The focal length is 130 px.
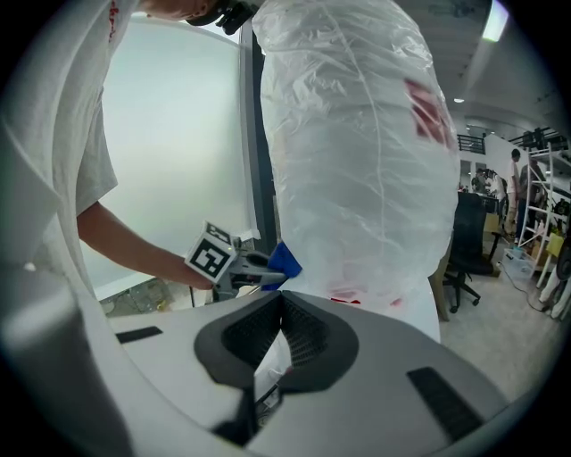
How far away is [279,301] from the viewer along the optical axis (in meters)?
0.096

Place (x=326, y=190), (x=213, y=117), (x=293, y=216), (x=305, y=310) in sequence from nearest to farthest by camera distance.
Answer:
(x=305, y=310)
(x=326, y=190)
(x=293, y=216)
(x=213, y=117)

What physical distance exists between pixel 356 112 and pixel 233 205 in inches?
25.58

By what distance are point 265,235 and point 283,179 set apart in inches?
22.76

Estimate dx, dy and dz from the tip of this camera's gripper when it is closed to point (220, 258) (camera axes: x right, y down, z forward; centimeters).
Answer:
(-9.5, 0.0, 9.3)

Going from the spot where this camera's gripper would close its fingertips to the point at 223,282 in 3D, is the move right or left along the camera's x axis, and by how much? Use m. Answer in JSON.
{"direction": "left", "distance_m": 0.099}

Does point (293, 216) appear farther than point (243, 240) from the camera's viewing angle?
No

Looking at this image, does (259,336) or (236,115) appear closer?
(259,336)

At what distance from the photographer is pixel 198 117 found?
1.481 ft

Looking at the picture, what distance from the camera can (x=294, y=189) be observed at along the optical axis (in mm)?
111

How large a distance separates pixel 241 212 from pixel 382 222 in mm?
665

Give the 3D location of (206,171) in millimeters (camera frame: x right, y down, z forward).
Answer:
(-351, -240, 533)

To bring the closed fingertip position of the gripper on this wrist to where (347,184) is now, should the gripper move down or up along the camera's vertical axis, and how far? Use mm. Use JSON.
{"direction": "up", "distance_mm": 83}

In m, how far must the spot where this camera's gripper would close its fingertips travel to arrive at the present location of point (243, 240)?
0.638

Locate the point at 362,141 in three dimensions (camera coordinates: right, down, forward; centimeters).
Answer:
(5.3, -5.8, 7.7)

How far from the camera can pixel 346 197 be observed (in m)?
0.093

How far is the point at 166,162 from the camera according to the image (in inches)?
16.04

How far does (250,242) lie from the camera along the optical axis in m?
0.755

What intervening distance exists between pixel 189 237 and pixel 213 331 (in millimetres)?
593

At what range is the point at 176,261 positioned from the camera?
0.200 meters

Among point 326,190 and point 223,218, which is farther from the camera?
point 223,218

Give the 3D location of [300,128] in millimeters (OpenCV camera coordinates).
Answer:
(13, -83, 101)

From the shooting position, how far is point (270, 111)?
0.120m

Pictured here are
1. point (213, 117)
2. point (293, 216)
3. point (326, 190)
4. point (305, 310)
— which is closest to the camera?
point (305, 310)

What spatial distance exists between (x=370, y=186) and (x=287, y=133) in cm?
8.4

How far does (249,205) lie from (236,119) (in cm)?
46.8

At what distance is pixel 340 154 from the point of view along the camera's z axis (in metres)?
0.087
